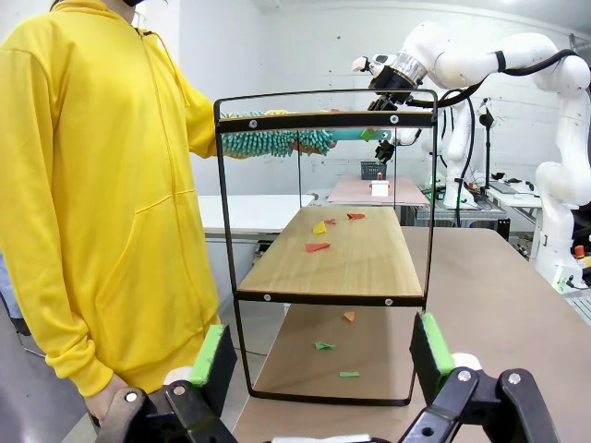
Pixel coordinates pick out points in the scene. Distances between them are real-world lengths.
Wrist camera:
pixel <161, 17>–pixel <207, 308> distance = 1740 millimetres
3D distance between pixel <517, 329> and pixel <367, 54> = 3359 millimetres
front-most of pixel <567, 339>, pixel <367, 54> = pixel <567, 339>
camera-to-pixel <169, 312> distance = 538 millimetres
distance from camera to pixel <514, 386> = 77 millimetres
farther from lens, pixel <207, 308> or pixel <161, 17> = pixel <161, 17>
